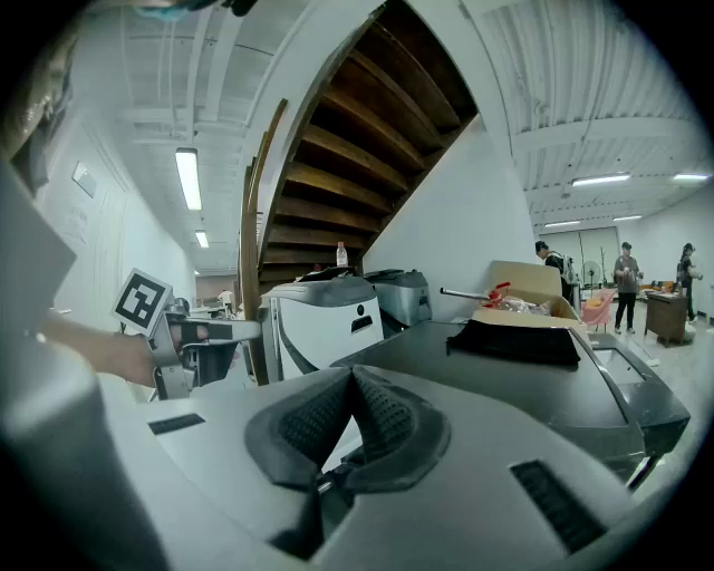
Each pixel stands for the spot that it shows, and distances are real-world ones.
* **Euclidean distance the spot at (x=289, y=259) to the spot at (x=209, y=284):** 4.81 meters
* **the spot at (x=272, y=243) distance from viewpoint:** 1.37 meters
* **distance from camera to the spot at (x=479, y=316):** 0.65 meters
